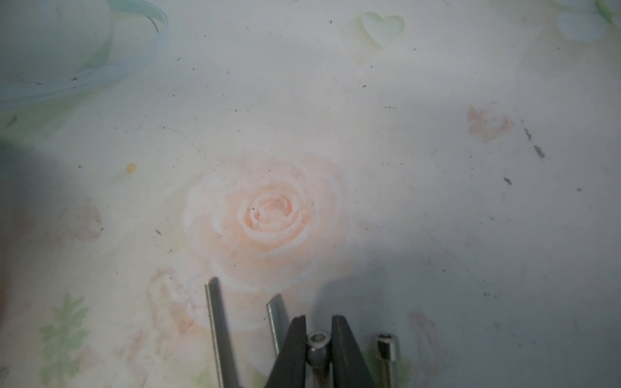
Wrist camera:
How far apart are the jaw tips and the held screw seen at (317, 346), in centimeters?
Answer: 1.4 centimeters
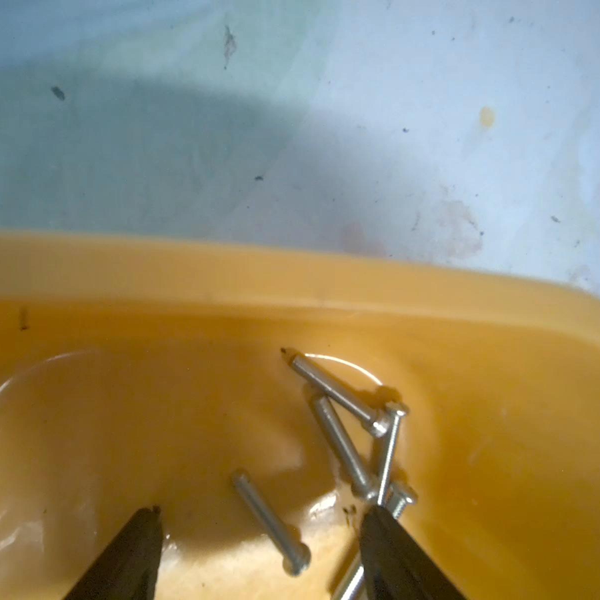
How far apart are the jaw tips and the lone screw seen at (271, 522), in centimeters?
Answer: 0.8 centimeters
